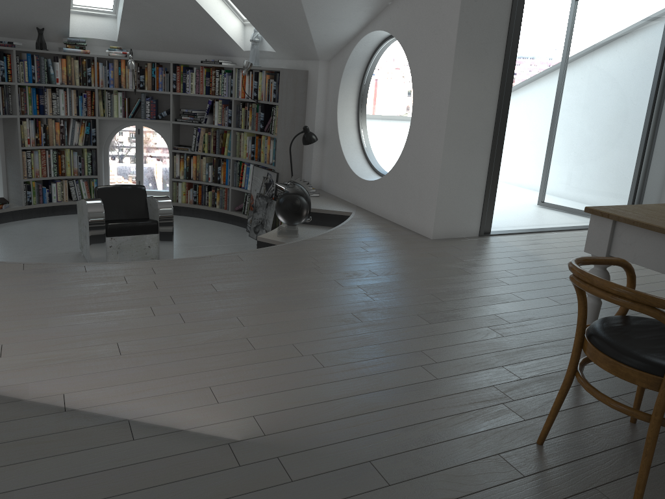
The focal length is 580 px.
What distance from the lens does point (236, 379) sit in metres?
2.44

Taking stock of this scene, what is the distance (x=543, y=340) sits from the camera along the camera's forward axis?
3.07 meters

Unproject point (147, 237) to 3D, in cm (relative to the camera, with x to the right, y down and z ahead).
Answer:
(-187, 5, 583)

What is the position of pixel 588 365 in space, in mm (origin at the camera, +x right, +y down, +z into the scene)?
(1255, 653, 2821)

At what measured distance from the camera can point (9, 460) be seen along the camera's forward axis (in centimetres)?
184

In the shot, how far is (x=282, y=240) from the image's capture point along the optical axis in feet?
17.2

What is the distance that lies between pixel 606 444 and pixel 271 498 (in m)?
1.30

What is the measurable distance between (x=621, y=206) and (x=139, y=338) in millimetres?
2321

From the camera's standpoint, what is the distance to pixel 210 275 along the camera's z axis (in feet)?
12.0

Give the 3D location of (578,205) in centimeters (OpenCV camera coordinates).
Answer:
(1099, -118, 2566)

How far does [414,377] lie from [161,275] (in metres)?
1.81

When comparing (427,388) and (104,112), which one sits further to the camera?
(104,112)

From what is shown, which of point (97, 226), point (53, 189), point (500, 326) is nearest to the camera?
point (500, 326)

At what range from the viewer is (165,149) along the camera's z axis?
105 ft

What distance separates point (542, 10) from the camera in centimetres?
1864

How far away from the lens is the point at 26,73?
6.87 meters

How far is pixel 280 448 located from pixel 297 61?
18.7ft

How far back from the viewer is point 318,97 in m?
6.59

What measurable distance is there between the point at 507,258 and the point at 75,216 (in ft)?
18.4

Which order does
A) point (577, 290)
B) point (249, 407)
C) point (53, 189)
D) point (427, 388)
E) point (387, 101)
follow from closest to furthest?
point (577, 290) < point (249, 407) < point (427, 388) < point (53, 189) < point (387, 101)

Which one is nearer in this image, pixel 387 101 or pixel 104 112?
pixel 104 112

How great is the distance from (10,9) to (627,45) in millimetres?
24625

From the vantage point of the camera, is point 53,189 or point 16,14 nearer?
point 16,14
